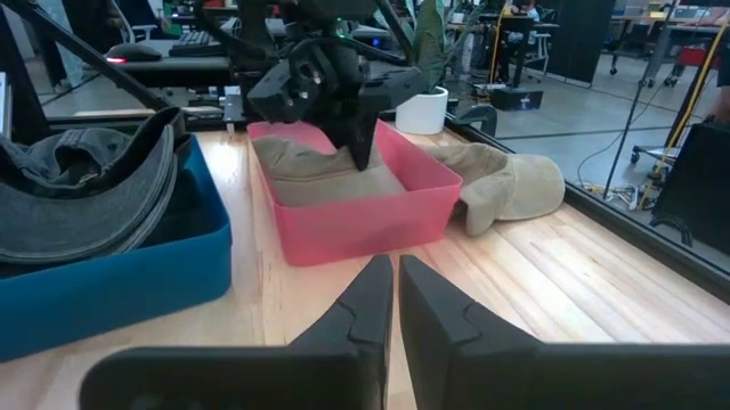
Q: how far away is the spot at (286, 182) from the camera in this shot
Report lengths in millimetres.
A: 377 millimeters
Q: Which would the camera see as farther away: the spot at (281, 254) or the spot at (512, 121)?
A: the spot at (512, 121)
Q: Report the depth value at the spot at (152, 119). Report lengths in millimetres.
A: 357 millimeters
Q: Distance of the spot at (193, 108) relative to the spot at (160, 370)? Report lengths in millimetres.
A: 784 millimeters
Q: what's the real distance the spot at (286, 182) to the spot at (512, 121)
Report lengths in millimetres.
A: 3564 millimeters
